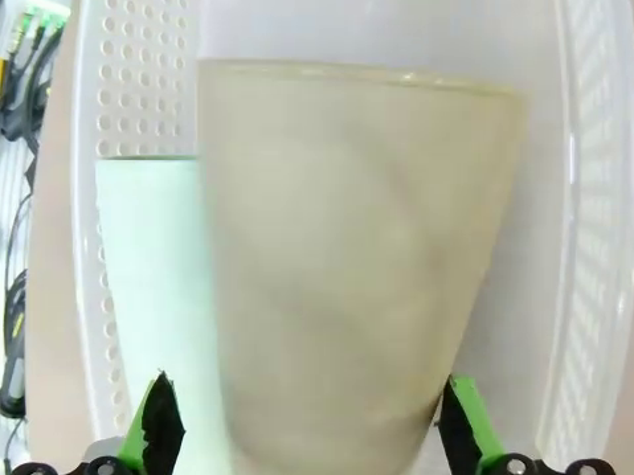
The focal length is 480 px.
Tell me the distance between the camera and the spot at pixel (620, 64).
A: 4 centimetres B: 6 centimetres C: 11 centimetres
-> C
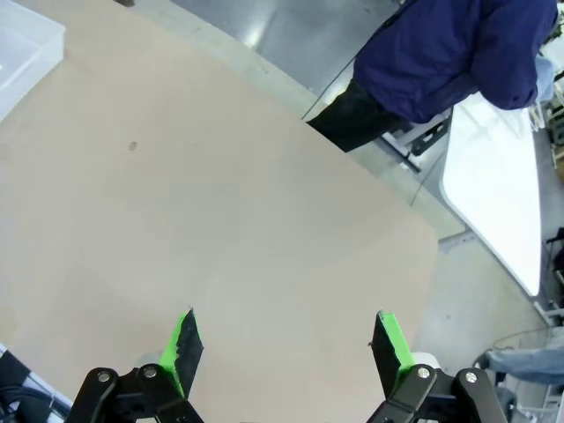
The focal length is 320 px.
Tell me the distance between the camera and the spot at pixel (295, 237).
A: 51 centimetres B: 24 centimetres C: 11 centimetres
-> A
